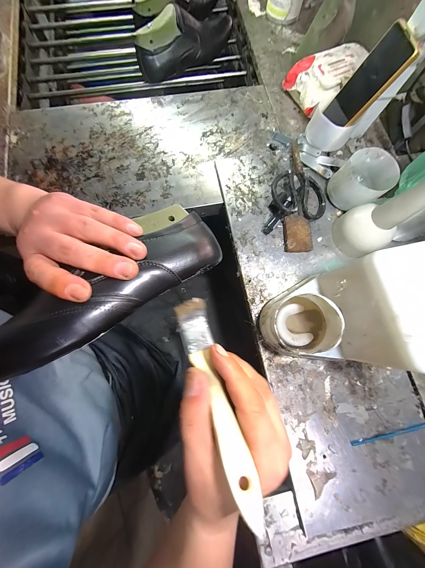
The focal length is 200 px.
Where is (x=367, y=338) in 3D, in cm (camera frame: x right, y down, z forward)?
(19.4, 6.8, 25.2)

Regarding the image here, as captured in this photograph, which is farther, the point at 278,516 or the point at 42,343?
the point at 278,516

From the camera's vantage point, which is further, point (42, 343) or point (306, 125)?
point (306, 125)

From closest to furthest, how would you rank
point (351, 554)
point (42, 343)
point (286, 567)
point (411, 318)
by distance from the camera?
1. point (42, 343)
2. point (411, 318)
3. point (286, 567)
4. point (351, 554)

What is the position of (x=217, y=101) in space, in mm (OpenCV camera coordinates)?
(11, -421, 462)

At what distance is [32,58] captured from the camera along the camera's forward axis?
1.936ft

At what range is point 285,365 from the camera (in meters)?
0.34

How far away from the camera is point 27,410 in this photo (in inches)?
8.88

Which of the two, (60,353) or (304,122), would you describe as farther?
(304,122)

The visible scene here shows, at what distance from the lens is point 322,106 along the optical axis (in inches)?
16.12

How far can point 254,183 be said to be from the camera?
41.0cm

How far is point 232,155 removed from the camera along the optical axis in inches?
16.83

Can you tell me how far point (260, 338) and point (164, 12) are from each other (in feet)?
2.47

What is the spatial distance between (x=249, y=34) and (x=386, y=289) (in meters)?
0.75

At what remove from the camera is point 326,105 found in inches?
16.07

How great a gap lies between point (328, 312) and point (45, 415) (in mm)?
395

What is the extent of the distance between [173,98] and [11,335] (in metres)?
0.56

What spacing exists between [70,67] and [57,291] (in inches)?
32.21

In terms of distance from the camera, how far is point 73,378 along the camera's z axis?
0.30m

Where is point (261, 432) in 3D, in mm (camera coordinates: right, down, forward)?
(32, 98, 132)

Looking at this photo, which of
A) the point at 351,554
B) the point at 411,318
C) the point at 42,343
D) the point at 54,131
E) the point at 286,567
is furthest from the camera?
the point at 54,131

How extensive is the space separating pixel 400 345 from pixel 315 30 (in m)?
0.65

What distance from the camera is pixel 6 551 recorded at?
6.23 inches
